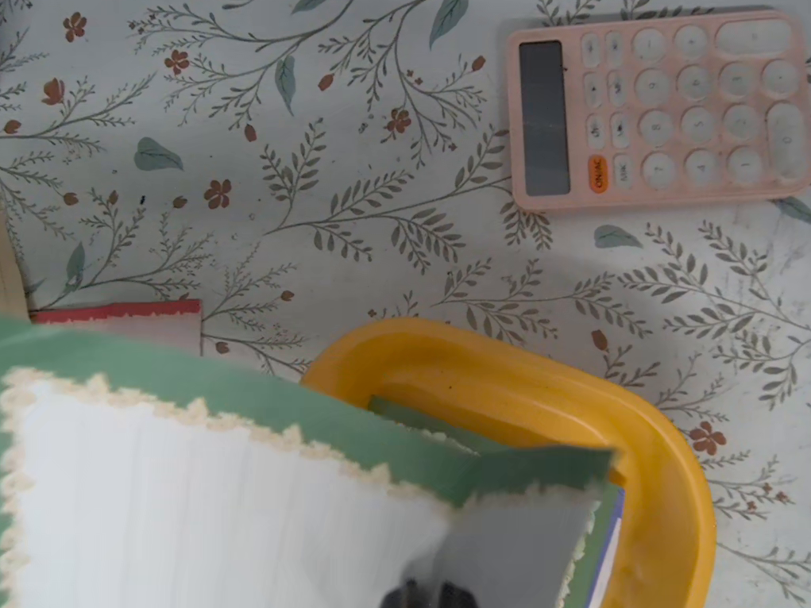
- Find the distance between the pink calculator and the camera. In centimetres, please. Number only.
= 25.7
- Could you tell me whether the pink calculator would fit into a gap 10 cm wide? (Y/N)
= Y
- What does the pink calculator measure lengthwise in centimetres? Number only.
= 14.2
